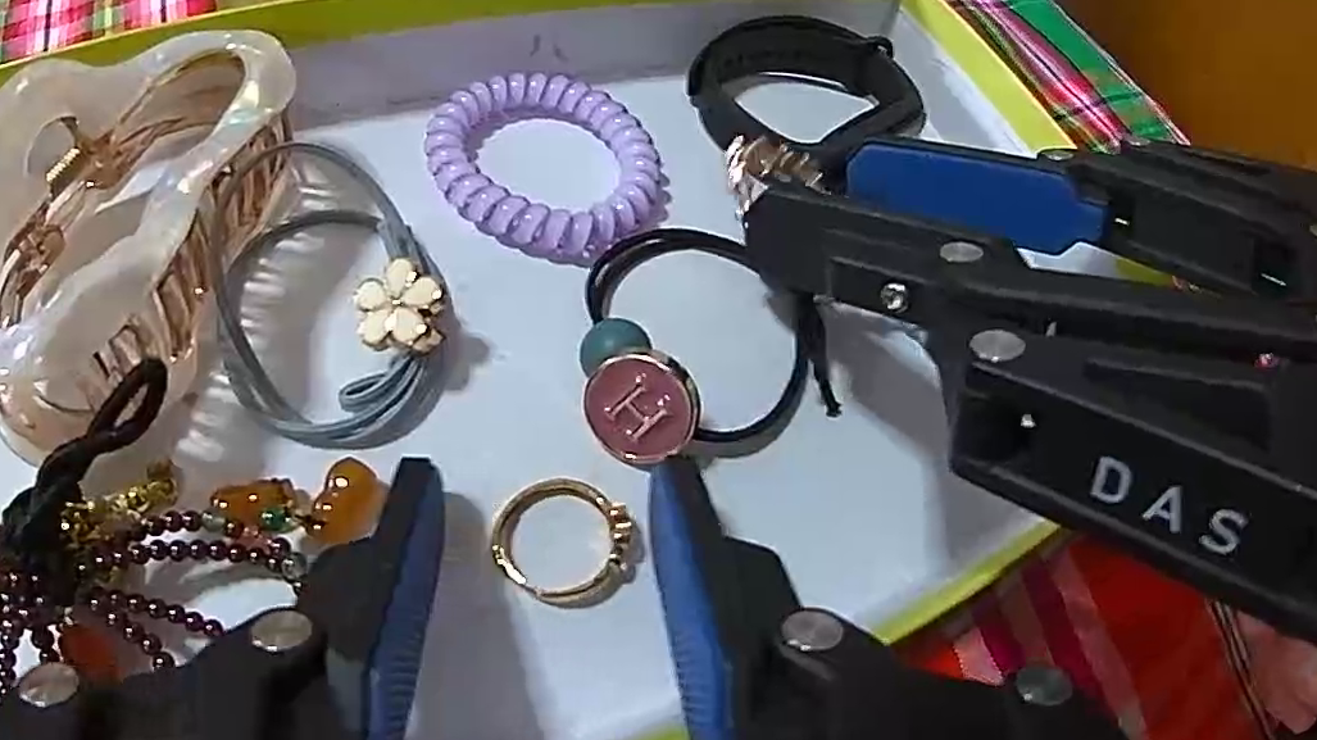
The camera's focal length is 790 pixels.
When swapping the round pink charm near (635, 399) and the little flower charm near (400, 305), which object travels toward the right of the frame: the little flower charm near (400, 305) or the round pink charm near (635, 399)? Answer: The little flower charm.
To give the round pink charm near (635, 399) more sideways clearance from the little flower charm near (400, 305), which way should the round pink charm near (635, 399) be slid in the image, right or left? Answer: Right.
